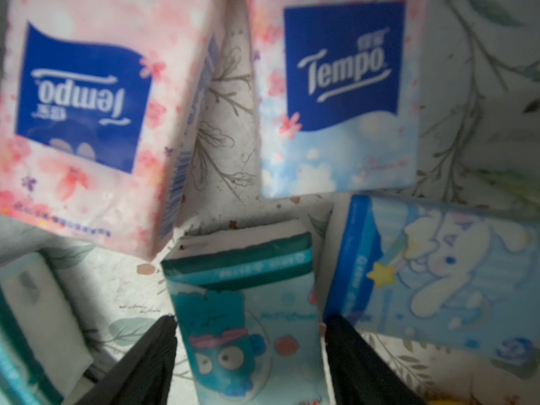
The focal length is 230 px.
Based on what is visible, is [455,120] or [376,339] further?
[376,339]

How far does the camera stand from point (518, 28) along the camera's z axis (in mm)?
100

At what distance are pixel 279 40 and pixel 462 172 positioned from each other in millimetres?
103

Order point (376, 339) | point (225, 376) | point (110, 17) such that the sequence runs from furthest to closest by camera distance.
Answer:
point (376, 339) → point (225, 376) → point (110, 17)

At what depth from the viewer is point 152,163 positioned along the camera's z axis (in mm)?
66

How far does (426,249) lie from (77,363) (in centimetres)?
15.5

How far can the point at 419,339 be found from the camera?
9.5 cm

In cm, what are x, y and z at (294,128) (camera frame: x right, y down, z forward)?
(0.7, -2.1, 6.9)

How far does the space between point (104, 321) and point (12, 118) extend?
0.303ft

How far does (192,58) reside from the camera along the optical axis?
0.06m

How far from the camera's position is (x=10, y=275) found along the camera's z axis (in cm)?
7.9

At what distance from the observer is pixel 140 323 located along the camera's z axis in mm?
111

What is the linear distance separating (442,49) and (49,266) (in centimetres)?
19.2

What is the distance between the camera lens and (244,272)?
0.241ft

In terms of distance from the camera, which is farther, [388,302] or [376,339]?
[376,339]

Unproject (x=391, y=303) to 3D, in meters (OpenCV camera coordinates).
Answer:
(0.045, 0.035, 0.090)

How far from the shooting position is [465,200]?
115 millimetres

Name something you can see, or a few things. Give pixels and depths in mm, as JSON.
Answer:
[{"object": "teal cartoon packet", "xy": [245, 350], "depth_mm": 80}]
